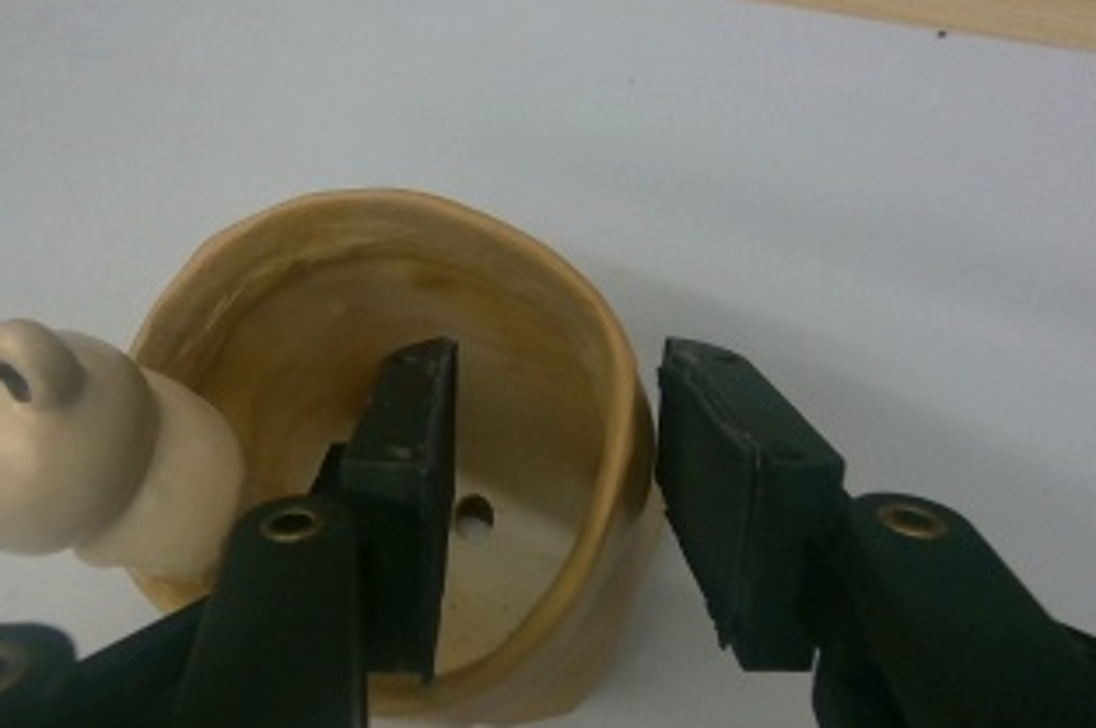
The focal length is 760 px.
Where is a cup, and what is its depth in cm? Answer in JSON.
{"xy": [278, 260], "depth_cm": 9.4}
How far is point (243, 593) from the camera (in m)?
0.061
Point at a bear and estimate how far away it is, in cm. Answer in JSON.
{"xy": [40, 446], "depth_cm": 7.8}
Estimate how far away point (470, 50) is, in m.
0.222
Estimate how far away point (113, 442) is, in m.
0.084
